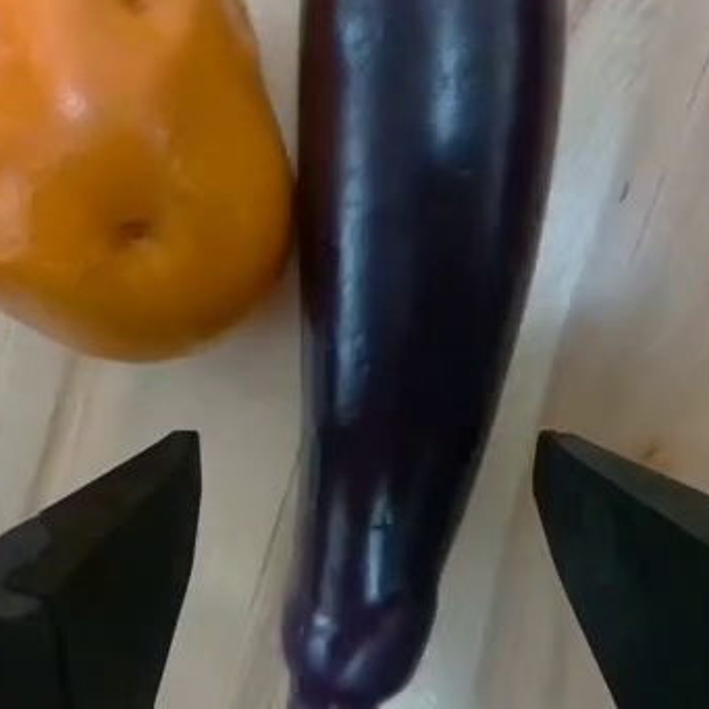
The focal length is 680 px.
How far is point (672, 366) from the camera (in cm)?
13.2
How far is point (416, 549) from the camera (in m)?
0.110
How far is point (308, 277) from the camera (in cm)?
11.2
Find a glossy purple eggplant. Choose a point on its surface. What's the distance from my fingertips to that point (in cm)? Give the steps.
Where the fingertips would meet: pixel (372, 459), depth ~ 11.0 cm
Glossy purple eggplant: pixel (418, 273), depth ~ 10.2 cm
Ahead = object depth - fingertip depth = 10.2 - 11.0 = -0.8 cm
Right of the fingertips ~ 0.6 cm
Down from the fingertips ~ -2.9 cm
Straight-line distance = sqrt(ahead**2 + right**2 + down**2) = sqrt((-0.8)**2 + 0.6**2 + (-2.9)**2) = 3.1 cm
